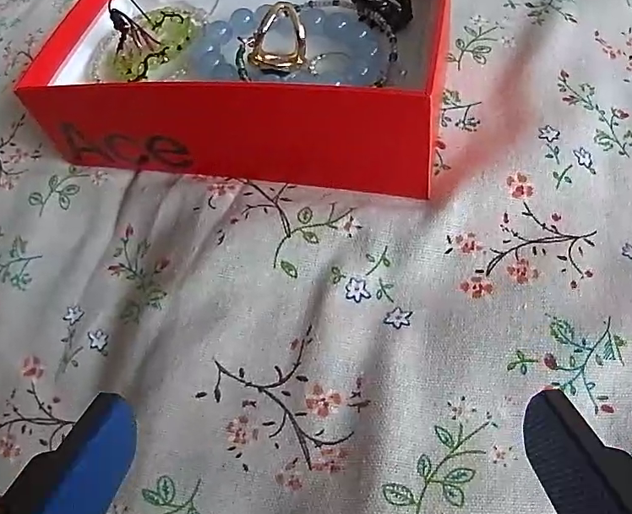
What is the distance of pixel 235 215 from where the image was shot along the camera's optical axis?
0.202 m

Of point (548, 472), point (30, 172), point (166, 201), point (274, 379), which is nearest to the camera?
point (548, 472)

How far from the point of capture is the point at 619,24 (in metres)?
0.232

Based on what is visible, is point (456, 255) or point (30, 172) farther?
point (30, 172)

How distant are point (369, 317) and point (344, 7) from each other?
0.122 m

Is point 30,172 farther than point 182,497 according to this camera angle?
Yes

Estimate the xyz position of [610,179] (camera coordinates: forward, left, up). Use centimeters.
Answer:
(19.2, -12.3, 3.2)

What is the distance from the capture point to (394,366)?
17.0cm

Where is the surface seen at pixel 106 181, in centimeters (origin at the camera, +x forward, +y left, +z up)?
(23.3, 10.0, 3.6)

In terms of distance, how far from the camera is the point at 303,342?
178 mm

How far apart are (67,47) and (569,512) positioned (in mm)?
262

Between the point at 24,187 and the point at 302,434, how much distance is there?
7.32 inches

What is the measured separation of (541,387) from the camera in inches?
6.28

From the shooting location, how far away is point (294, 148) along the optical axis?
0.188 m

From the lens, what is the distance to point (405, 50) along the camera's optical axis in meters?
0.178

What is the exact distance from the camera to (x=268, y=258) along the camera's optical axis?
0.629 feet

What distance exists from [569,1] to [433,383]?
0.224 meters

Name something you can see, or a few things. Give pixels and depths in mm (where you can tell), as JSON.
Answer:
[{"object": "bead bracelet", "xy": [329, 45]}, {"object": "red box", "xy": [245, 133], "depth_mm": 187}]
